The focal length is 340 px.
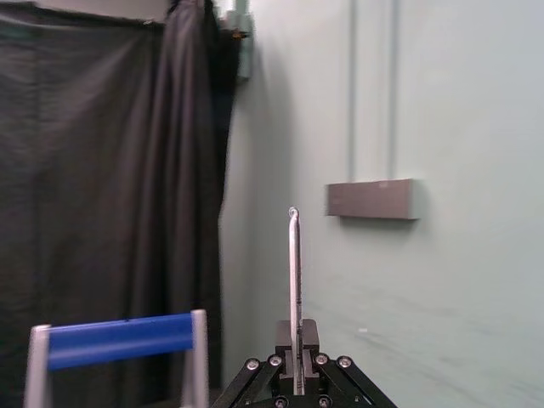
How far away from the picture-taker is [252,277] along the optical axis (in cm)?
136.0

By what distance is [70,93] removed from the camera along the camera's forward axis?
1.203 meters

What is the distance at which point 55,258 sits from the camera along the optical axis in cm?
118.7

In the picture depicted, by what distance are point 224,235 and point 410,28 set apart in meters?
1.141

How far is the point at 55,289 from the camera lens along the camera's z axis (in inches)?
46.66

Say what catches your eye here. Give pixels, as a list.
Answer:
- thermometer (295, 281)

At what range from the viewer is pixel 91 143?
1.217 meters

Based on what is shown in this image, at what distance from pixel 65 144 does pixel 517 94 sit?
1329 mm

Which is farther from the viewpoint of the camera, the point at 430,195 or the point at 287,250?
the point at 287,250

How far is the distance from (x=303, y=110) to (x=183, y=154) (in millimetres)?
408

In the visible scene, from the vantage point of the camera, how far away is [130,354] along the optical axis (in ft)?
2.075

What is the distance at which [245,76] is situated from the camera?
141.7cm

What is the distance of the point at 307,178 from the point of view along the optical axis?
41.64 inches

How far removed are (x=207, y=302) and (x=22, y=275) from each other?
2.258 feet

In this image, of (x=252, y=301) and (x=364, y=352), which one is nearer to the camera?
(x=364, y=352)

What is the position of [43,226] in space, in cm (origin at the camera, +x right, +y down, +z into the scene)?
(-82.3, 6.1, 117.9)

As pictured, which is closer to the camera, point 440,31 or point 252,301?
point 440,31

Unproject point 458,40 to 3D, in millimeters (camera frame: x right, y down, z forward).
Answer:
(359, -331, 649)
